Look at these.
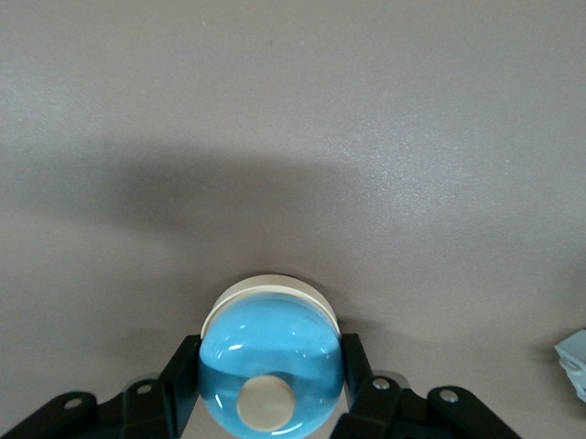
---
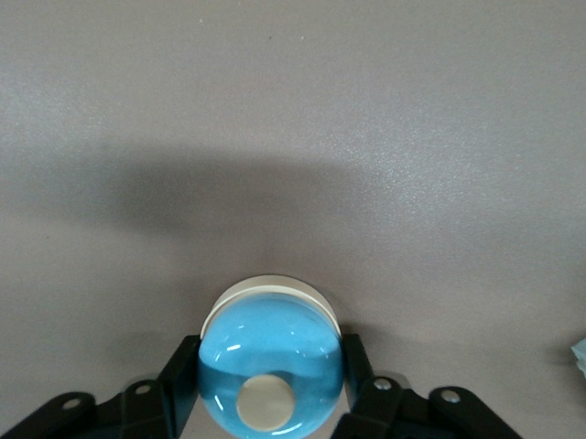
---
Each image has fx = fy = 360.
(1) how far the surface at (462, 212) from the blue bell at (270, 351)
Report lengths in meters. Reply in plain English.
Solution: ~0.095 m
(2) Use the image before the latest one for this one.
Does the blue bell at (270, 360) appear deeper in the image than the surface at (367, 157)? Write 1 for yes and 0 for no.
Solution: 0
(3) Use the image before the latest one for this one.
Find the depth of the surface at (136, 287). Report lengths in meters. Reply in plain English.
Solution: That's 0.157 m.
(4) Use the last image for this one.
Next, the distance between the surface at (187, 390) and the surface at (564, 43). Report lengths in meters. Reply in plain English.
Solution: Looks like 0.197 m.
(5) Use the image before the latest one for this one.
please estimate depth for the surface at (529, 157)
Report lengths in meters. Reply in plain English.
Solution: Close to 0.149 m.
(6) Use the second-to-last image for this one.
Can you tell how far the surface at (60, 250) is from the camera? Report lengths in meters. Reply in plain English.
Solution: Looks like 0.156 m.
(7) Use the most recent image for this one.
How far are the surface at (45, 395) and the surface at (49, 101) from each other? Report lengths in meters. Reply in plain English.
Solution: Roughly 0.131 m in a straight line.
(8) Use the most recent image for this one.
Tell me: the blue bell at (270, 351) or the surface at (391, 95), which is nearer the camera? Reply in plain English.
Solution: Closer: the blue bell at (270, 351)
